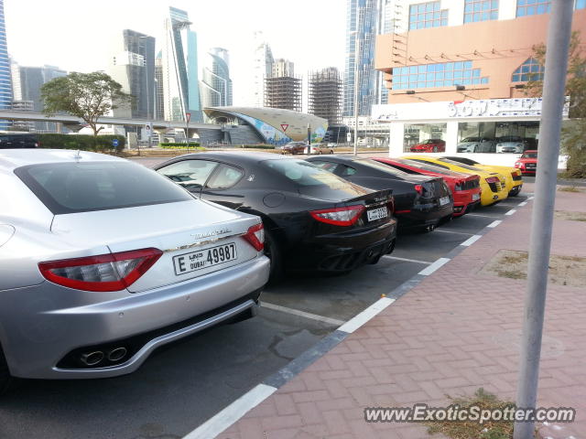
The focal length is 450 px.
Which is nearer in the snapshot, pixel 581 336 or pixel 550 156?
pixel 550 156

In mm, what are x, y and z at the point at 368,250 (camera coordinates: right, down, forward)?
(782, 317, 4684)

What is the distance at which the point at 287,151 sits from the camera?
56125mm

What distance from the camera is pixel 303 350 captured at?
11.6ft

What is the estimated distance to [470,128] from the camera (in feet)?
103

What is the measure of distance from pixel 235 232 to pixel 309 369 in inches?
43.1

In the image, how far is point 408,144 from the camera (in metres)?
34.2

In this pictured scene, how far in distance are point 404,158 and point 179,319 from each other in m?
8.32

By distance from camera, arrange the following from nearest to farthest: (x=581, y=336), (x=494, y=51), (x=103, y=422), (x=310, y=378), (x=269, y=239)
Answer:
1. (x=103, y=422)
2. (x=310, y=378)
3. (x=581, y=336)
4. (x=269, y=239)
5. (x=494, y=51)

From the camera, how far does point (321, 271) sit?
456 cm

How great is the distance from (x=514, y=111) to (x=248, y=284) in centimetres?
3033

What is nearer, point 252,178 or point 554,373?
point 554,373

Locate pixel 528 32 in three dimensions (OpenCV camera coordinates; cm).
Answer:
(1742, -1384, 3344)

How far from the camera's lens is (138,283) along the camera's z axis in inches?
101

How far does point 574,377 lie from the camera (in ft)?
10.1

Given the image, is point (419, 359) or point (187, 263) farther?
point (419, 359)

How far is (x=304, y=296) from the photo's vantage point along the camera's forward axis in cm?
481

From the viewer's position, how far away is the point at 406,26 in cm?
3900

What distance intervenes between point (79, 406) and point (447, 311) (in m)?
3.21

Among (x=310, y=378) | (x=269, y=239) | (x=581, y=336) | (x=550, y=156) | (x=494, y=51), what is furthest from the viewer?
(x=494, y=51)

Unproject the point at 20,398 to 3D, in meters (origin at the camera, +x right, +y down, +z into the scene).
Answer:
(-1.70, 1.12, 2.82)

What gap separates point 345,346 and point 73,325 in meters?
2.01

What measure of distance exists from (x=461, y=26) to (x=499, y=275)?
36.2 meters
